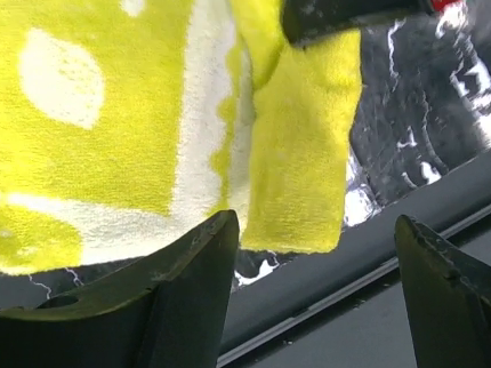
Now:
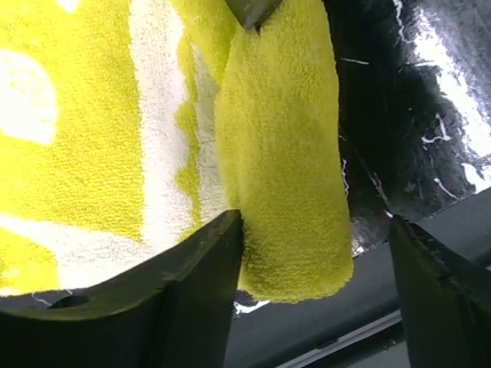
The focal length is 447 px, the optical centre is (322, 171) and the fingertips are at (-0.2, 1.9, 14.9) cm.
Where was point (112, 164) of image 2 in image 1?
[148, 148]
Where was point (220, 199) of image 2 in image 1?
[246, 179]
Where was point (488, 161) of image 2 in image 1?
[439, 161]
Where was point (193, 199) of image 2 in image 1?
[223, 178]
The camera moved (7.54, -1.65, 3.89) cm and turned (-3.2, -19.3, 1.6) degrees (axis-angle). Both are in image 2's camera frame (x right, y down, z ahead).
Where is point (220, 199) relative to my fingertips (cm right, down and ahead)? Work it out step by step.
Match in image 1: (246, 179)
Lens distortion: small
With the camera's turn undone = (246, 179) rotated by (3.2, 19.3, -1.6) degrees = (398, 154)
Parallax in x = 398 - 220 = 178 px
Pixels from centre = 398 - 322 = 76 px
Depth = (focal length · move right - pixels from centre · move ahead) / parallax = (447 · 7.54 - 76 · 3.89) / 178 = (3370.38 - 295.64) / 178 = 3074.74 / 178 = 17.3 cm
Right of the camera = (x - centre x) · depth / focal length = (220 - 322) · 17.3 / 447 = -3.9 cm
Down from the camera = (y - centre y) · depth / focal length = (199 - 171) · 17.3 / 447 = 1.1 cm
Offset = (right, down, depth) - fingertips = (-3.9, 1.1, 17.3) - (-0.2, 1.9, 14.9) = (-3.7, -0.8, 2.4) cm
Between the fingers? no
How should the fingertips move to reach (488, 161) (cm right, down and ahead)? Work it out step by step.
Match in image 1: (439, 161)
Lens distortion: small
With the camera's turn undone = (439, 161) rotated by (3.2, 19.3, -1.6) degrees = (623, 126)
Parallax in x = 623 - 488 = 135 px
Pixels from centre = 623 - 322 = 301 px
Depth = (focal length · move right - pixels from centre · move ahead) / parallax = (447 · 7.54 - 301 · 3.89) / 135 = (3370.38 - 1170.89) / 135 = 2199.49 / 135 = 16.3 cm
Right of the camera = (x - centre x) · depth / focal length = (488 - 322) · 16.3 / 447 = 6.1 cm
Down from the camera = (y - centre y) · depth / focal length = (161 - 171) · 16.3 / 447 = -0.4 cm
Offset = (right, down, depth) - fingertips = (6.1, -0.4, 16.3) - (-0.2, 1.9, 14.9) = (6.3, -2.3, 1.4) cm
Between the fingers? no
